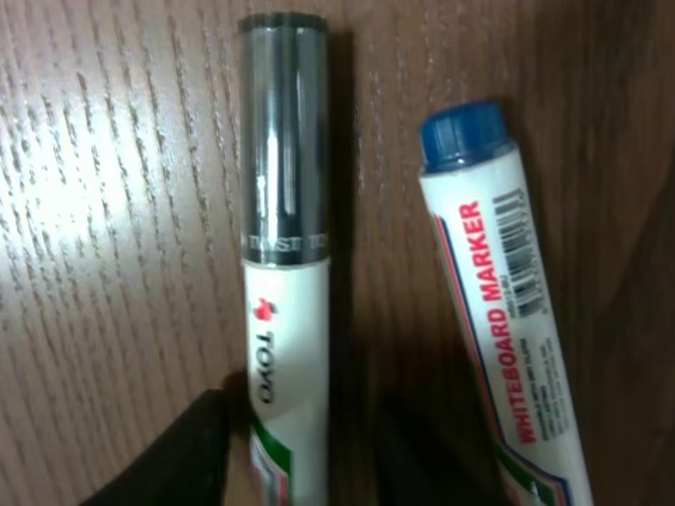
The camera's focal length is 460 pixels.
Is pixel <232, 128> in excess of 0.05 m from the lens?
yes

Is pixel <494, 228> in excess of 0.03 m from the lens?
yes

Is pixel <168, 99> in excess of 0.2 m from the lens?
no

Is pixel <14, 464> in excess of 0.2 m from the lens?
no

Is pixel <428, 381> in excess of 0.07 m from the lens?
yes

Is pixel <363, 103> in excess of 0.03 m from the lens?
yes

